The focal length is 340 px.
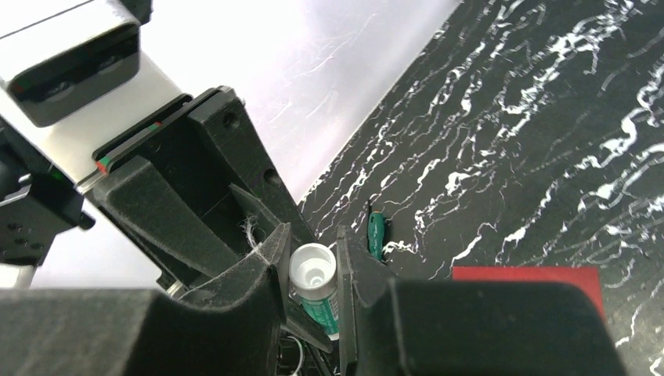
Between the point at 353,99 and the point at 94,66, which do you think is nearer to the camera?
the point at 94,66

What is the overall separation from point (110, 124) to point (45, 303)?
0.128 m

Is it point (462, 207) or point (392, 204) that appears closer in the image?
point (462, 207)

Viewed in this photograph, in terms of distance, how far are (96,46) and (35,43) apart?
0.014 metres

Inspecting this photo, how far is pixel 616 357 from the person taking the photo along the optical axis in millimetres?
30

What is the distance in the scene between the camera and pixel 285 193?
16.9 cm

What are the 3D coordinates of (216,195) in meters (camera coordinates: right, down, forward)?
(-0.060, 0.002, 0.175)

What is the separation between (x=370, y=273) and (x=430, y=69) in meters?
0.647

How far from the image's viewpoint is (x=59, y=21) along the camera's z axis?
94 mm

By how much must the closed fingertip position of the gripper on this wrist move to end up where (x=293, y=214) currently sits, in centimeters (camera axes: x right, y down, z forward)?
(-1.2, -0.6, 2.1)

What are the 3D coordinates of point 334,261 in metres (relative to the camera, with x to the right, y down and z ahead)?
(0.001, 0.028, 0.134)

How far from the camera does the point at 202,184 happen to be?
0.166m

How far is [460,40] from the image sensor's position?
2.073 ft

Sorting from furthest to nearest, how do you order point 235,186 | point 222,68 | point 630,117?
point 222,68, point 630,117, point 235,186

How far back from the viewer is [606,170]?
0.408m

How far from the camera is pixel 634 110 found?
0.413 meters

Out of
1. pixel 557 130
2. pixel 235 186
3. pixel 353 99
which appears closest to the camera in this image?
pixel 235 186

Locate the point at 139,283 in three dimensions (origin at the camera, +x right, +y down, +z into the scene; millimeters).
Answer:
(-417, 198, 729)

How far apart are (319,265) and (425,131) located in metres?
0.519

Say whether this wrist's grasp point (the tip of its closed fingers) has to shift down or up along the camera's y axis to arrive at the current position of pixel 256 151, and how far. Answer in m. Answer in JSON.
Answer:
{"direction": "up", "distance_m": 0.036}

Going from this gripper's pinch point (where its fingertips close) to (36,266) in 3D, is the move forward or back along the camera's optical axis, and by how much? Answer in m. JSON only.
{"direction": "forward", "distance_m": 0.082}

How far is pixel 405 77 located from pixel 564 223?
409mm

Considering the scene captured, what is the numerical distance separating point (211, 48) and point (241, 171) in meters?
0.478

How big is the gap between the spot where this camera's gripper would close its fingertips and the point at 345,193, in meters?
0.527

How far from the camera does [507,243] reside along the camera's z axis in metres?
0.449

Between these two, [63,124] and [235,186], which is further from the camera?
[235,186]

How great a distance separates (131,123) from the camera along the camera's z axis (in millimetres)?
143
